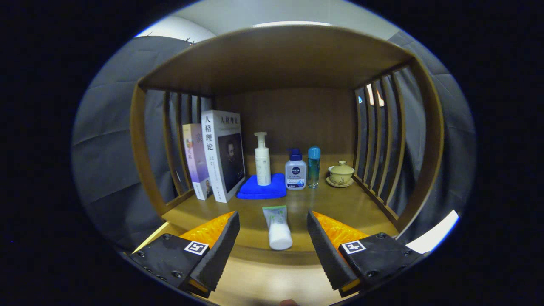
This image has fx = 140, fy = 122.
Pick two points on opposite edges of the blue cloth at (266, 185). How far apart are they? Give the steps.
Actual span ≈ 12.6 cm
Edges: (240, 189), (284, 184)
Apparent span = √((284 - 240)² + (189 - 184)²) = 44 px
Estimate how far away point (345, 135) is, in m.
0.454
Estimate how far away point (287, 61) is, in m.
0.233
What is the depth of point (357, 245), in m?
0.061
